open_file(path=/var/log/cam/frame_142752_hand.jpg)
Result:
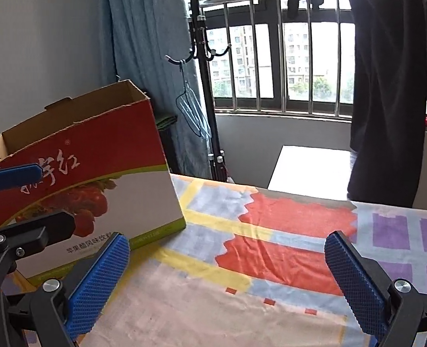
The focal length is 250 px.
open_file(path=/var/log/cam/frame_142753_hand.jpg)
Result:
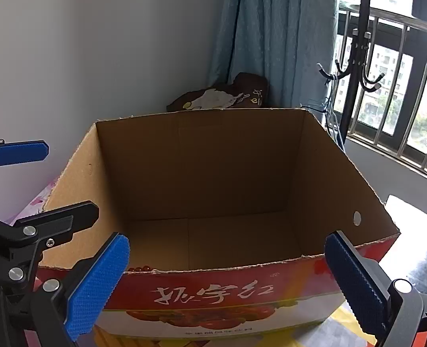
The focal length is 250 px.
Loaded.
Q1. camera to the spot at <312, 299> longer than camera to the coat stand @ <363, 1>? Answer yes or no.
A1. No.

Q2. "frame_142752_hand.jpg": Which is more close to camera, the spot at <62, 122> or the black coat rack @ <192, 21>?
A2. The spot at <62, 122> is the nearer one.

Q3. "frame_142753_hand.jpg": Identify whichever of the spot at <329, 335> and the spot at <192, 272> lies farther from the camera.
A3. the spot at <329, 335>

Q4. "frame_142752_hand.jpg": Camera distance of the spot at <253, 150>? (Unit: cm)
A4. 123.6cm from the camera.

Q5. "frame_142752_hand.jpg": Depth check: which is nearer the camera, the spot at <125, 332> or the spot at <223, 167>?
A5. the spot at <125, 332>

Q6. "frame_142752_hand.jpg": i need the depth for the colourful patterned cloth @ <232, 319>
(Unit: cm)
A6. It's about 24.6cm away.

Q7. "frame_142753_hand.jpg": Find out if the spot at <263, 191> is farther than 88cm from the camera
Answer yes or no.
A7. No.

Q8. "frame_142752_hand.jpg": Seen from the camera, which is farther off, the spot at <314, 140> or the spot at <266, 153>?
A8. The spot at <266, 153> is more distant.

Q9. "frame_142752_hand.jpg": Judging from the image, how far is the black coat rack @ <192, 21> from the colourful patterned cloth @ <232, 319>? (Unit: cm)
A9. About 80.7cm.

